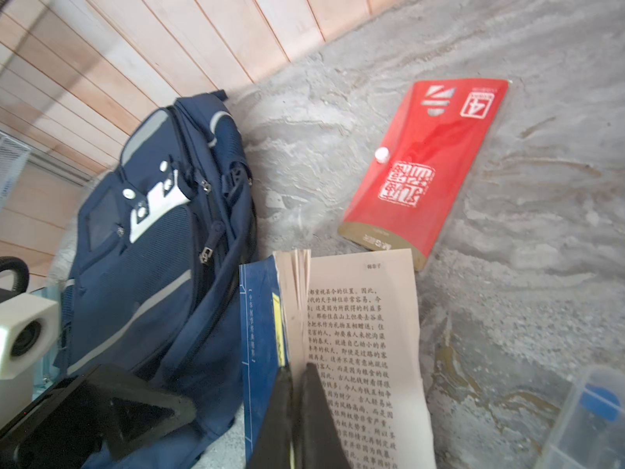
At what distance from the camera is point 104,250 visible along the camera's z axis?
37.0cm

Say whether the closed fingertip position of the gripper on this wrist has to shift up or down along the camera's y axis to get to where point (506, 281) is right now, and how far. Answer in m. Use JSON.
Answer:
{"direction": "up", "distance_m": 0.020}

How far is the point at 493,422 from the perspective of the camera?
0.163m

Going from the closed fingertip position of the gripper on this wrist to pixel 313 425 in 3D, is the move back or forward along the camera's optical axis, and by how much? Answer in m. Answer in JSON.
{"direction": "back", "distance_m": 0.028}

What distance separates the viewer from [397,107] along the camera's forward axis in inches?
10.72

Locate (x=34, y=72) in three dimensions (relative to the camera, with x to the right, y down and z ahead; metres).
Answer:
(-0.530, -0.290, 0.454)

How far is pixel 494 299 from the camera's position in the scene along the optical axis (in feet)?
0.599

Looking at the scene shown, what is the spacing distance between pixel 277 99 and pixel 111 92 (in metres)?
0.375

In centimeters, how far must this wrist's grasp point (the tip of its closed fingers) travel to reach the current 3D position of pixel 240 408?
18.4

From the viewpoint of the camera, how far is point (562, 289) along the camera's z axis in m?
0.170

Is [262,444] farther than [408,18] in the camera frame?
No

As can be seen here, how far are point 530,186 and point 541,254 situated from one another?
0.046 meters

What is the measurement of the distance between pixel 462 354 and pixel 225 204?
0.802 feet

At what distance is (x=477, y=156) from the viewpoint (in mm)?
219

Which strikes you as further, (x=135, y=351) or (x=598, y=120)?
(x=135, y=351)

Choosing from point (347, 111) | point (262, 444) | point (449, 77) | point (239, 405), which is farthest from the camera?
point (347, 111)

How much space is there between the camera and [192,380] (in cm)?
21.4

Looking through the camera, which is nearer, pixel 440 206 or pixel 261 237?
pixel 440 206

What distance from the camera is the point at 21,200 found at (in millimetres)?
614

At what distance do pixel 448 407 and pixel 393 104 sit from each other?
0.818 feet

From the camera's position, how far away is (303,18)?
37.7 centimetres

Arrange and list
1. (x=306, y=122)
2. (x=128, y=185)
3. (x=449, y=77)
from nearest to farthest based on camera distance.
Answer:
1. (x=449, y=77)
2. (x=306, y=122)
3. (x=128, y=185)

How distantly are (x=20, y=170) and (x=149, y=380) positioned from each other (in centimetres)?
64.6

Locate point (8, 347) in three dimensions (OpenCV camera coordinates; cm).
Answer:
(-15.0, 5.2, 11.8)

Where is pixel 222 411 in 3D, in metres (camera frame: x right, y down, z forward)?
(-0.079, 0.142, 0.223)

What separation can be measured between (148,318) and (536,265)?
1.063ft

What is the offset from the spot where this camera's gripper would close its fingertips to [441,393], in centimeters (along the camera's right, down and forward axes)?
(9.1, 4.7, 8.3)
